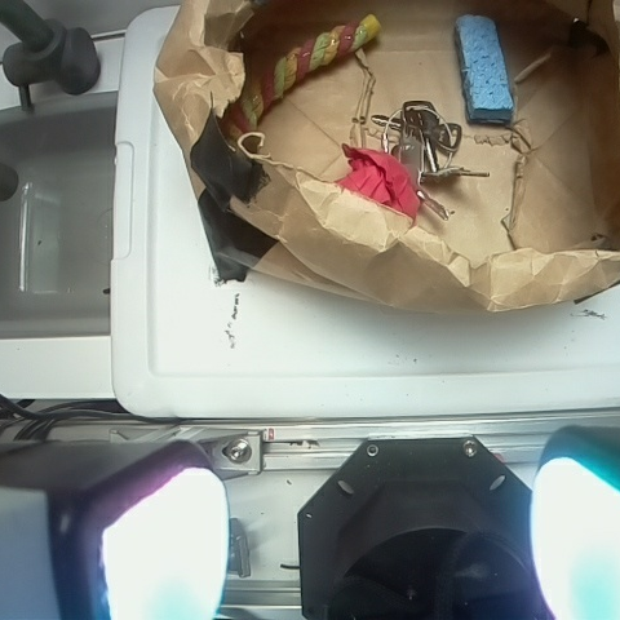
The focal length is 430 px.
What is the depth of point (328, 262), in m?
0.205
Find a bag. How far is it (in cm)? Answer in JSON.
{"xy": [399, 265], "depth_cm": 19.5}
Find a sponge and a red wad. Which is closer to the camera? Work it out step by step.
Sponge: at (485, 67), depth ≈ 27.2 cm
Red wad: at (384, 181), depth ≈ 24.3 cm
Compare the depths: 24.3 < 27.2
Closer to the camera: red wad
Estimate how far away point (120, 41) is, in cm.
30.0
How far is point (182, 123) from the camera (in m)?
0.192
